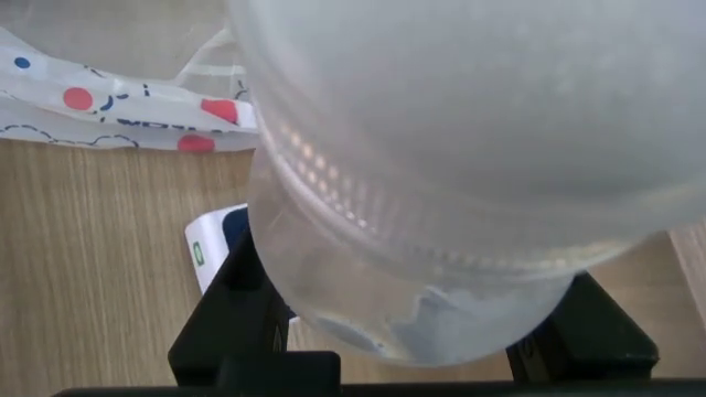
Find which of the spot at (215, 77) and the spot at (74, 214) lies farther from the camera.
the spot at (215, 77)
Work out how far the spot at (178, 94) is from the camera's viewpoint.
about 23.0 cm
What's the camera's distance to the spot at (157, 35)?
about 30.9 cm
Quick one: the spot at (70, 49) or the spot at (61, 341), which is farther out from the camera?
the spot at (70, 49)
